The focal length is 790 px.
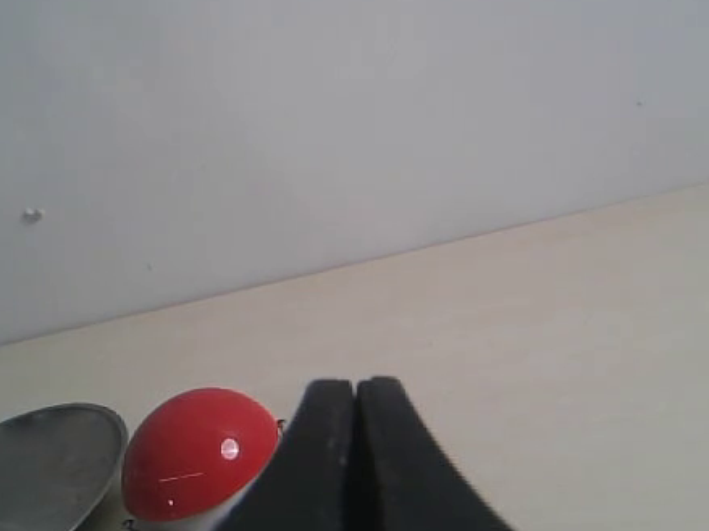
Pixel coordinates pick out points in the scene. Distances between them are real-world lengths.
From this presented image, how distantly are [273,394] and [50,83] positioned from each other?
0.336m

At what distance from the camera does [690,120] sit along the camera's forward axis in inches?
24.48

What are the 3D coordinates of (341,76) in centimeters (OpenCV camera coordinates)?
(-1.0, -15.3, 63.7)

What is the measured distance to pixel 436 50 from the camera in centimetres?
61.7

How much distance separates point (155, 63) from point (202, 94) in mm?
45

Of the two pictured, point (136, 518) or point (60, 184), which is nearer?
point (136, 518)

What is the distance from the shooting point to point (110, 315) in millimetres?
787

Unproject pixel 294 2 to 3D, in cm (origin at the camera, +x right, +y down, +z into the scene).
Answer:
(-4.7, -20.6, 61.2)

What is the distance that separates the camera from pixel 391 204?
0.690m

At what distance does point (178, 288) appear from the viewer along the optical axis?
763mm

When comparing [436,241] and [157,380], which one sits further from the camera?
[436,241]

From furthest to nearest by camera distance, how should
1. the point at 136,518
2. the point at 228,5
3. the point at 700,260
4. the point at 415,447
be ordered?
the point at 228,5 → the point at 700,260 → the point at 136,518 → the point at 415,447

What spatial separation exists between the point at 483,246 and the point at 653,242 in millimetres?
138

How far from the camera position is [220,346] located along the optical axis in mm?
665

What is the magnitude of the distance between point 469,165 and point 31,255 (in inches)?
16.76

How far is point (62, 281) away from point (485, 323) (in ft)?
1.417

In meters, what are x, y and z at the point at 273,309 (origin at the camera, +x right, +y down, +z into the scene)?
(-0.070, 0.038, 0.695)

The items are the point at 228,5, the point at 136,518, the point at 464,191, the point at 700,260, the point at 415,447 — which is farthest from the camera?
the point at 464,191

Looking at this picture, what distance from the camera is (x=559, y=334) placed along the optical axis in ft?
1.729

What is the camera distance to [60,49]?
2.155 ft

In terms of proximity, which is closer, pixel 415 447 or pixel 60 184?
pixel 415 447

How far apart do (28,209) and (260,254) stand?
22.2 centimetres

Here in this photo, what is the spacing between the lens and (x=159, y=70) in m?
0.655
